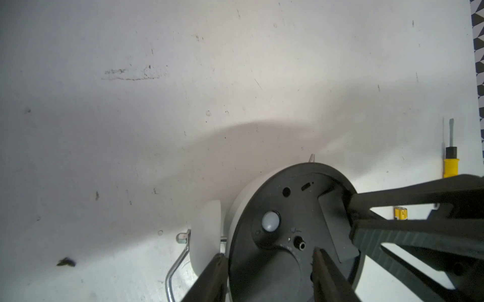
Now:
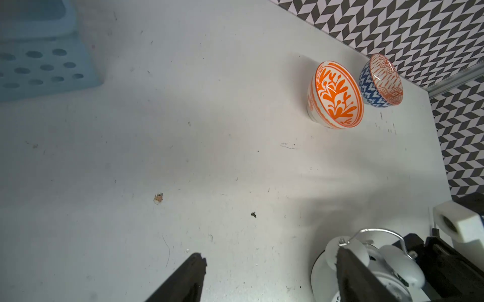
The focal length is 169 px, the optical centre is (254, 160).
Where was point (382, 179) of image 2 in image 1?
[375, 92]
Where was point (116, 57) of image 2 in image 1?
out of view
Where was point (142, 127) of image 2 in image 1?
out of view
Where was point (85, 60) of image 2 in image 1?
out of view
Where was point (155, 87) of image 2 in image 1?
out of view
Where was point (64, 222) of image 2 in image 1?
out of view
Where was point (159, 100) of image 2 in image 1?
out of view
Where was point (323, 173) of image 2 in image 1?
[253, 114]
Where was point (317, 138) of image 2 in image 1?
[229, 40]
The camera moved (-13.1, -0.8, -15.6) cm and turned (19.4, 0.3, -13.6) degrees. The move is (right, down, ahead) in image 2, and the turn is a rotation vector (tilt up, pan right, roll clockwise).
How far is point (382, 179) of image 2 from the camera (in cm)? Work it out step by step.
Match in image 1: (375, 92)
Lens distortion: small
Without the rotation = (375, 92) rotated by (-19.4, -0.3, 13.6) degrees = (374, 180)
Parallax in x = 374 - 382 = -8 px, too small to triangulate
Estimated depth ≈ 39.6 cm
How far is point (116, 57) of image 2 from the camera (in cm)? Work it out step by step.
Match in image 1: out of view, so can't triangulate
Estimated depth ≈ 21.2 cm
